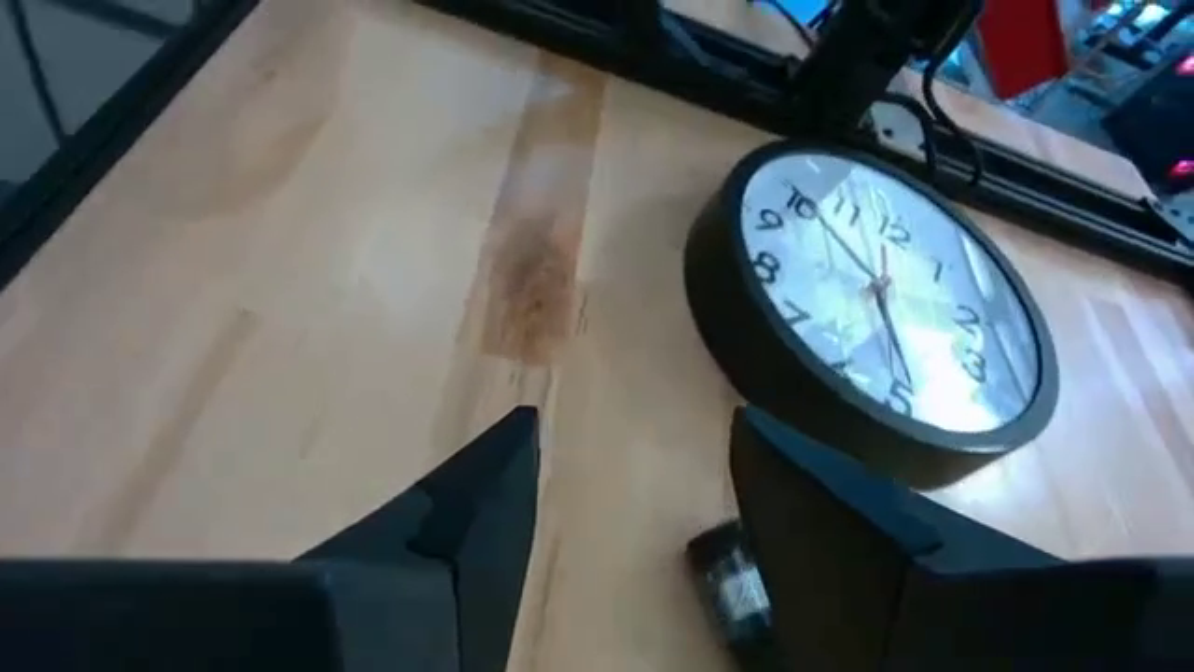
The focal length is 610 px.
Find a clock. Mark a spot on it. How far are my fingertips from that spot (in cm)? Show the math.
Where the fingertips would meet: pixel (652, 440), depth ≈ 10.9 cm
Clock: pixel (868, 318), depth ≈ 29.9 cm
Forward = object depth - fingertip depth = 29.9 - 10.9 = 19.0 cm
Right of the fingertips ≈ 12.6 cm
Down from the fingertips ≈ -2.8 cm
Distance = sqrt(forward^2 + right^2 + down^2) = sqrt(19.0^2 + 12.6^2 + (-2.8)^2) = 23.0 cm
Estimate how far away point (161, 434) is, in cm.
20.1
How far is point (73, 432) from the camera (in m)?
0.193
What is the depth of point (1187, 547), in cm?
32.9
